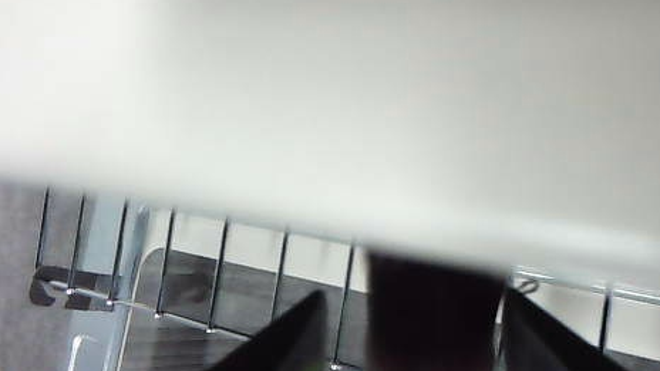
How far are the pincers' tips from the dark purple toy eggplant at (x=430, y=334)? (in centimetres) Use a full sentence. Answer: The dark purple toy eggplant at (x=430, y=334) lies roughly 1.0 cm from the fingertips.
